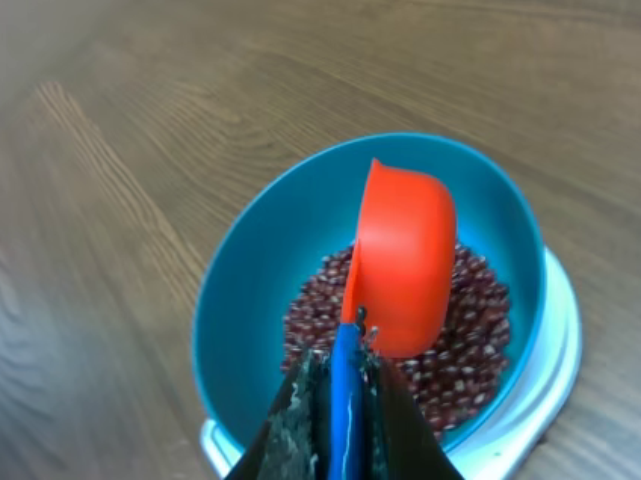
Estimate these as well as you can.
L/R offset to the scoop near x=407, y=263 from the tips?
1.3 cm right
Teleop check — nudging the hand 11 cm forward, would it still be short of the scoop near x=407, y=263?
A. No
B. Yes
A. No
